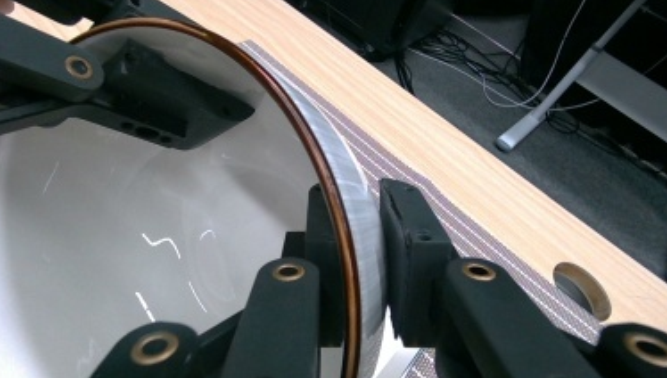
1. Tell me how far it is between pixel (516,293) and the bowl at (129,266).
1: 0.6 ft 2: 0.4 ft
2
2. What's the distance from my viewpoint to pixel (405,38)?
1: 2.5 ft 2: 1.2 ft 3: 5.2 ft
3
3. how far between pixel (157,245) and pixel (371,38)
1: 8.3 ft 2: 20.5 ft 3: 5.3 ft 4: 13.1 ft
3
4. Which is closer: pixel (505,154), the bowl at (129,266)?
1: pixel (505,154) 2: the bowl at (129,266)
2
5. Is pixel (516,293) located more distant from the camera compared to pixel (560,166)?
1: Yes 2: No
2
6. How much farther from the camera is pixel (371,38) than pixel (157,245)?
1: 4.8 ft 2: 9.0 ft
1
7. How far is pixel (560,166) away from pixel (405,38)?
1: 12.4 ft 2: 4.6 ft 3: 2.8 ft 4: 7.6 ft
3
